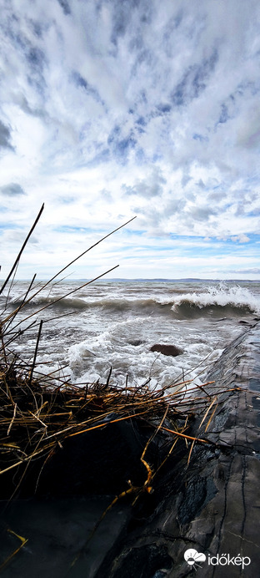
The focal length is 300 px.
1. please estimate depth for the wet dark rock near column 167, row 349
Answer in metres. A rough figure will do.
Approx. 4.5 m.
